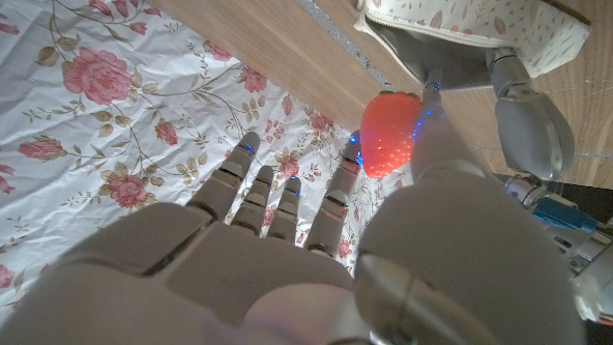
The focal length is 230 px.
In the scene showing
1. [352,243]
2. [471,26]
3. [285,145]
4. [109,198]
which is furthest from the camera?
[352,243]

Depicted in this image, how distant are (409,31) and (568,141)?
0.508 feet

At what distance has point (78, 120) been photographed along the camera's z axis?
1.187 feet

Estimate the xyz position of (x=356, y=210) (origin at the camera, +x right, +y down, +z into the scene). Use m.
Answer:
(0.168, 0.120, 0.772)

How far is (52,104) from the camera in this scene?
0.342 metres

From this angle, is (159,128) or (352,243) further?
(352,243)

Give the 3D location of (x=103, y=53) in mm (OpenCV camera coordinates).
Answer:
(-321, -173, 370)

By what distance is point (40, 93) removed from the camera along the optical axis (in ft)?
1.097

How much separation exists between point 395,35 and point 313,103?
357 millimetres

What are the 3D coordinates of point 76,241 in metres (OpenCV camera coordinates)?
(-0.387, 0.108, 0.378)

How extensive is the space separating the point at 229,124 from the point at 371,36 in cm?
31.7

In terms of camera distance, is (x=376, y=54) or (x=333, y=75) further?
(x=333, y=75)

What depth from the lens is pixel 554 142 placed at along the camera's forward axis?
144mm

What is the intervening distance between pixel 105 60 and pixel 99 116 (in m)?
0.082

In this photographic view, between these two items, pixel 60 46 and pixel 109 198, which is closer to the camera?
pixel 60 46

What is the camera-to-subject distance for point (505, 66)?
0.177 m

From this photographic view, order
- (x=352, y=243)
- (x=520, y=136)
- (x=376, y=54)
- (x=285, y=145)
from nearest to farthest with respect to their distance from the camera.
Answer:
(x=520, y=136) → (x=376, y=54) → (x=285, y=145) → (x=352, y=243)

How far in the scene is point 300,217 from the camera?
0.610 m

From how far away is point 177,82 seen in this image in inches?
17.36

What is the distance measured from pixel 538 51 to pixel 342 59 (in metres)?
0.238

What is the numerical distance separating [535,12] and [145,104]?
20.36 inches

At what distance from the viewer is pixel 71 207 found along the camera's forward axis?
37.0 cm

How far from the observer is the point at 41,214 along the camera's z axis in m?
0.348
